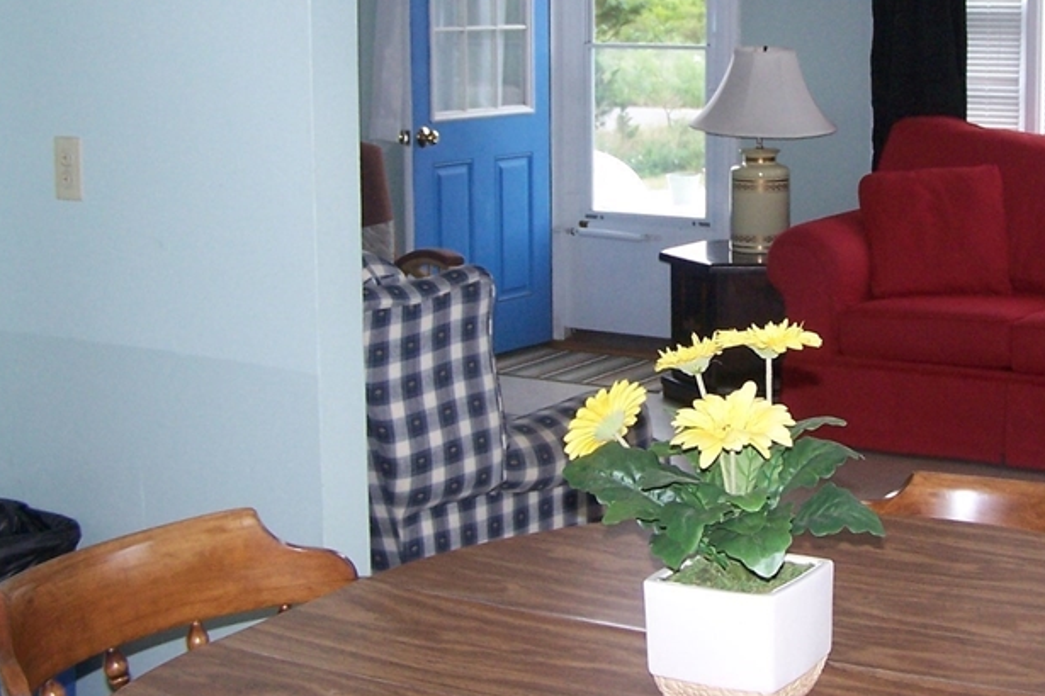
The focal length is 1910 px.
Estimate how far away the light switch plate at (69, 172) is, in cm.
345.1
